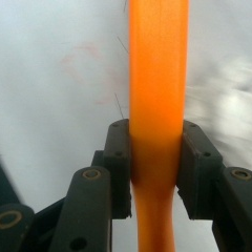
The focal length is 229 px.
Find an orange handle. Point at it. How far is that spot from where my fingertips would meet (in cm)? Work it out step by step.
Where the fingertips would meet: pixel (149, 143), depth ~ 11.2 cm
Orange handle: pixel (158, 67), depth ~ 8.4 cm
Forward = object depth - fingertip depth = 8.4 - 11.2 = -2.8 cm
Right of the fingertips ~ 0.1 cm
Down from the fingertips ~ -3.0 cm
Distance = sqrt(forward**2 + right**2 + down**2) = sqrt((-2.8)**2 + 0.1**2 + (-3.0)**2) = 4.1 cm
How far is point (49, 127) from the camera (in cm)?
17.3
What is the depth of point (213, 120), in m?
0.155
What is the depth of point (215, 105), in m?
0.154
